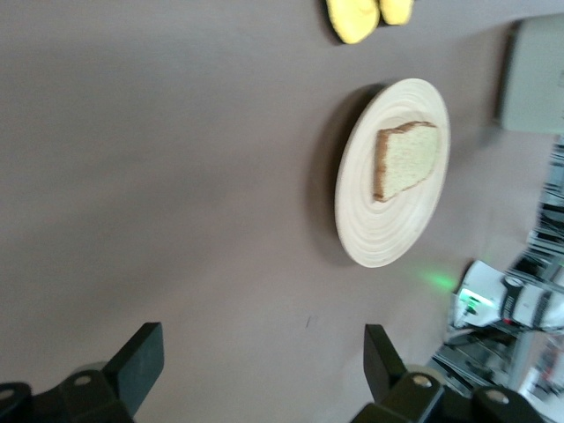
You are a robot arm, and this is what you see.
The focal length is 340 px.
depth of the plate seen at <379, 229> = 57.9 centimeters.
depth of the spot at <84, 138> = 27.8 centimeters.
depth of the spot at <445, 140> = 59.7 centimeters.
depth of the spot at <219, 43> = 33.2 centimeters.
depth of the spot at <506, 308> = 94.4 centimeters.
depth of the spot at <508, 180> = 106.0 centimeters.
